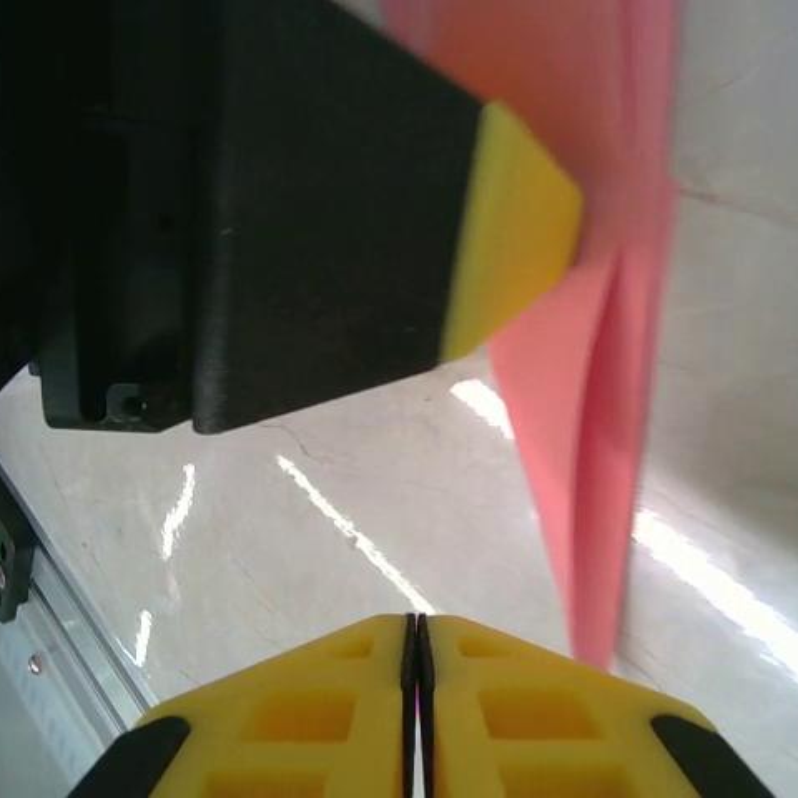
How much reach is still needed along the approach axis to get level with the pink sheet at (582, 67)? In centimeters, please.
Approx. 5.9 cm
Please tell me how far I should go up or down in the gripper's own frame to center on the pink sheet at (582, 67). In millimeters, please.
Up 75 mm
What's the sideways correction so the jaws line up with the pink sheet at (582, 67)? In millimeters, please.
Right 29 mm
